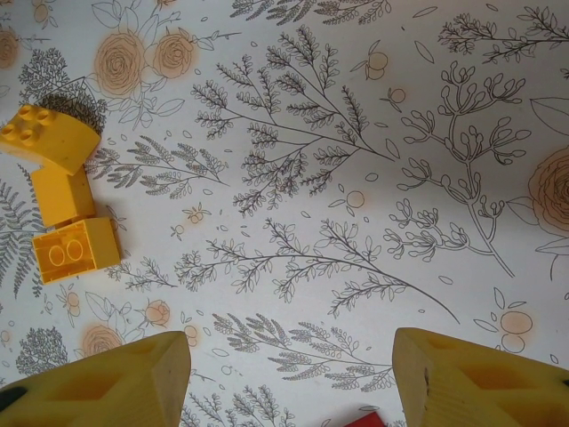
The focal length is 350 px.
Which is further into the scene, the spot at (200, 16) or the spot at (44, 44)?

Between the spot at (200, 16) and the spot at (44, 44), the object deeper in the scene is the spot at (44, 44).

